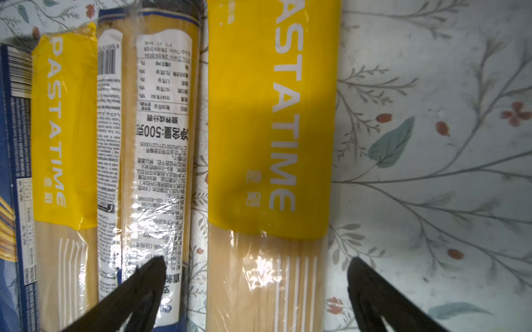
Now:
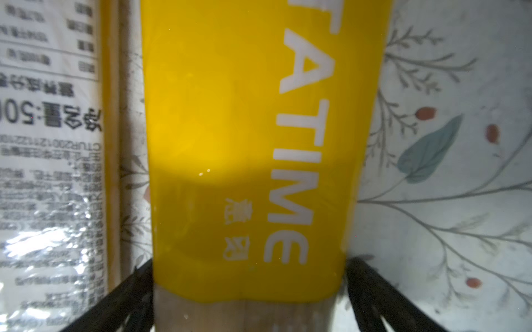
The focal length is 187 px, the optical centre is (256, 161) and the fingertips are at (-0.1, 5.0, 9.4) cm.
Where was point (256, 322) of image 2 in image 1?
[266, 250]
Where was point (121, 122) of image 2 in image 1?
[196, 136]
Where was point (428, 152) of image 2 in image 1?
[391, 144]
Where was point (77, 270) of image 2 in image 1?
[171, 217]
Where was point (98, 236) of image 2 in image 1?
[181, 198]
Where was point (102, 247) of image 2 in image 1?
[183, 205]
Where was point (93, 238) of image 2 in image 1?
[179, 198]
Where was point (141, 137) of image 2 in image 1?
[205, 144]
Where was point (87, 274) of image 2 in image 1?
[174, 220]
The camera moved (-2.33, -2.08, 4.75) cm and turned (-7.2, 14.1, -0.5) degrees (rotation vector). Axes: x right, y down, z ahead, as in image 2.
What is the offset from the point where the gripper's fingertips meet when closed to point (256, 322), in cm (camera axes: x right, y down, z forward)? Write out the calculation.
Same point in image 1: (266, 250)
Lens distortion: small
Without the rotation = (266, 250) rotated by (7.2, -14.1, 0.5) degrees = (219, 224)
Shift in y = 224 - 322 = -98 px
Pixels from centre = 224 - 161 = 63 px
Depth = (focal length · move down - pixels from centre · move ahead) / shift = (187 · (-2.08) - 63 · 4.75) / (-98) = (-388.96 - 299.25) / (-98) = -688.21 / (-98) = 7.0 cm
Right of the camera ≈ 0.0 cm
Down from the camera ≈ 5.7 cm
Offset = (right, down, depth) - fingertips = (0.0, 5.7, 7.0) - (-0.1, 5.0, 9.4) = (0.1, 0.7, -2.4) cm
Would closing now pinch that exact spot? yes
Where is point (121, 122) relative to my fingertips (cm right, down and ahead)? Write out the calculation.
Same point in image 1: (196, 136)
Lens distortion: small
Without the rotation = (196, 136) rotated by (7.2, -14.1, 0.5) degrees = (137, 106)
Shift in x = 137 - 121 = 16 px
Pixels from centre = 137 - 256 = -119 px
Depth = (focal length · move right - pixels from centre · move ahead) / shift = (187 · (-2.33) - (-119) · 4.75) / 16 = (-435.71 - (-565.25)) / 16 = 129.54 / 16 = 8.1 cm
Right of the camera = (x - centre x) · depth / focal length = (121 - 256) · 8.1 / 187 = -5.8 cm
Down from the camera = (y - centre y) · depth / focal length = (122 - 161) · 8.1 / 187 = -1.7 cm
Offset = (right, down, depth) - fingertips = (-5.8, -1.7, 8.1) - (-0.1, 5.0, 9.4) = (-5.7, -6.7, -1.3) cm
Would closing now pinch that exact spot? no
